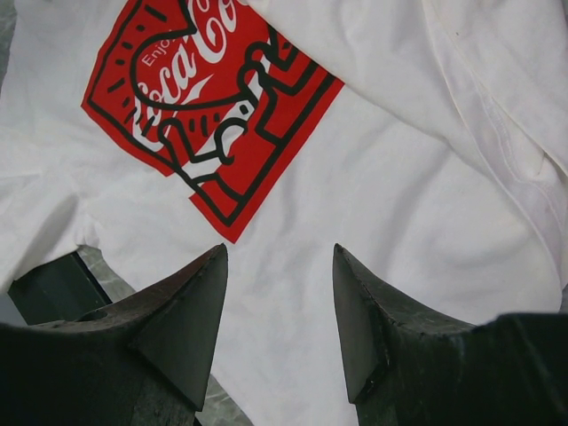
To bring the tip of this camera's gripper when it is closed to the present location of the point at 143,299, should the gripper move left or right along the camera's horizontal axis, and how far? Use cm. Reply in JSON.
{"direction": "left", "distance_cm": 3.3}

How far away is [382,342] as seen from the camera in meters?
0.067

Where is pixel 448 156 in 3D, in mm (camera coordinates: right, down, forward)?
(111, -38, 244)

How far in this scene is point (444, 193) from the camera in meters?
0.245

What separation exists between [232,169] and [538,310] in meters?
0.251

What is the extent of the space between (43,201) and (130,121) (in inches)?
5.88

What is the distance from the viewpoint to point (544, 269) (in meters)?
0.223

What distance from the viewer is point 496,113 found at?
9.14 inches

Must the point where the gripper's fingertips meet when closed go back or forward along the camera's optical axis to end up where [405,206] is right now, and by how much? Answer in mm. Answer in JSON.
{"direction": "forward", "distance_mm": 106}

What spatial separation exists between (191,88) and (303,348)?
0.836 feet

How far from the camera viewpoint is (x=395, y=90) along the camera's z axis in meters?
0.257

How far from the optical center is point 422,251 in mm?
251

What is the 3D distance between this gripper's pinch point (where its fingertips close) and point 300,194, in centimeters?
14.1

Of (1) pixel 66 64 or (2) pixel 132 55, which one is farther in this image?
(1) pixel 66 64

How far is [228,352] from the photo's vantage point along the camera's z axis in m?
0.315

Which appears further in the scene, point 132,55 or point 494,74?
point 132,55

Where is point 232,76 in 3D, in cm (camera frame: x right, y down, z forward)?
(-5.3, -12.0, 31.1)

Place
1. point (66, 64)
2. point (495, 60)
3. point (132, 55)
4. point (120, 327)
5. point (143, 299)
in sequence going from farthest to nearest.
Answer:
point (66, 64)
point (132, 55)
point (495, 60)
point (143, 299)
point (120, 327)

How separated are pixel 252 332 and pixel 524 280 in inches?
8.34

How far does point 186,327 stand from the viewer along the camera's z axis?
0.308ft

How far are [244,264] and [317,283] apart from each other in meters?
0.067

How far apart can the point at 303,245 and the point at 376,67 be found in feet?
0.486

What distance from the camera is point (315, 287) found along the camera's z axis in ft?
0.923

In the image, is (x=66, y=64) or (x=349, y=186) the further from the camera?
(x=66, y=64)

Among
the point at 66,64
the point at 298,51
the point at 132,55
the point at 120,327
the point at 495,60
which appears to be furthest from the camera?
the point at 66,64

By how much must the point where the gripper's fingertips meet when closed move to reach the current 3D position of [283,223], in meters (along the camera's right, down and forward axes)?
(-0.001, -0.008, 0.142)

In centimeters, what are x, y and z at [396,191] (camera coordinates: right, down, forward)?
(7.8, -1.5, 25.8)
